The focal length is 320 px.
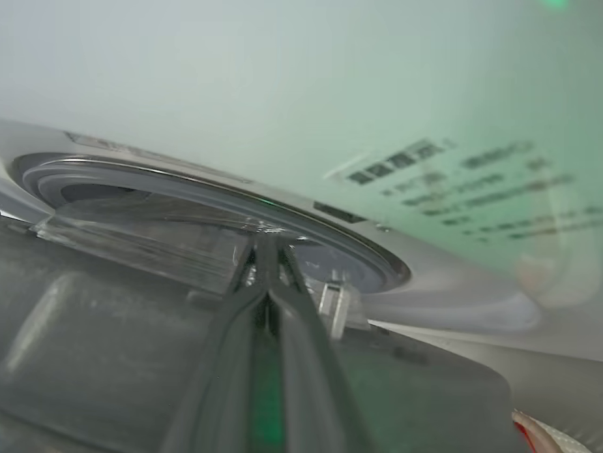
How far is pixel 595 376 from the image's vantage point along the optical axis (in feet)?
1.411

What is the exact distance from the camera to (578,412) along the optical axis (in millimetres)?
431

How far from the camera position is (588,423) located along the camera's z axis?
420 mm

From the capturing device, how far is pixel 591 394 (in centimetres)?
42.9

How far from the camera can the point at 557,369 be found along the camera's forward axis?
459 millimetres

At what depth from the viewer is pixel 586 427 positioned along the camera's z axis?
419 millimetres

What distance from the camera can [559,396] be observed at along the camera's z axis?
0.451m

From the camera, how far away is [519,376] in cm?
48.5

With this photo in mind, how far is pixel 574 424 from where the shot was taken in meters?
0.430
